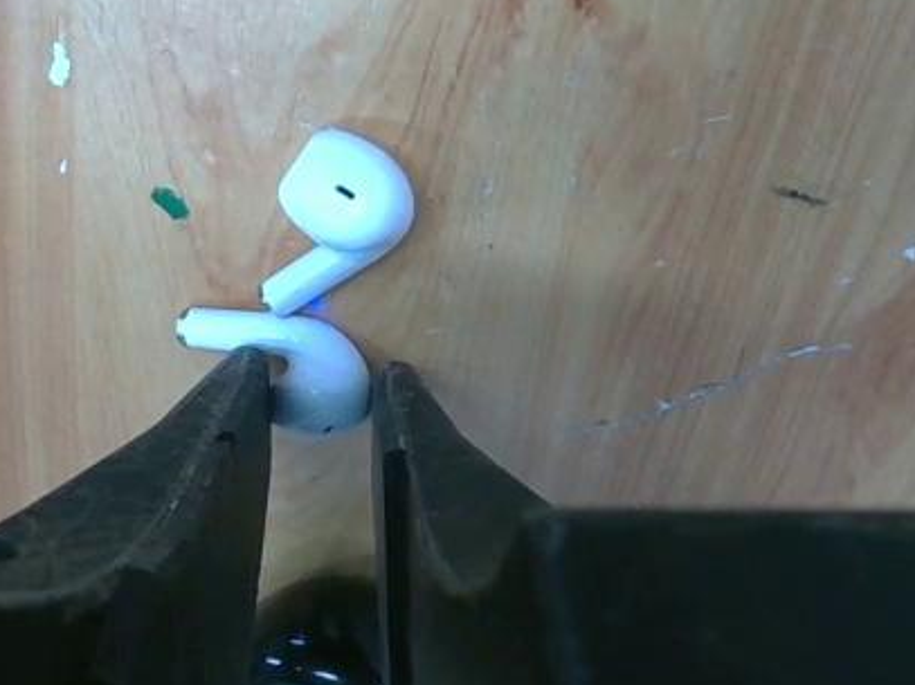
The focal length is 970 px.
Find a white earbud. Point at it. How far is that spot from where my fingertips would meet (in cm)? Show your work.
Where the fingertips would meet: pixel (318, 378), depth ≈ 14.9 cm
White earbud: pixel (342, 187), depth ≈ 13.1 cm
Ahead = object depth − fingertip depth = 13.1 − 14.9 = -1.8 cm
Right of the fingertips ≈ 0.4 cm
Down from the fingertips ≈ -2.8 cm
Distance = √(ahead² + right² + down²) = √((-1.8)² + 0.4² + (-2.8)²) = 3.4 cm
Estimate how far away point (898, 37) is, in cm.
11.7
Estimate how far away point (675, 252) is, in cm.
13.4
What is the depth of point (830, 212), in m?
0.13
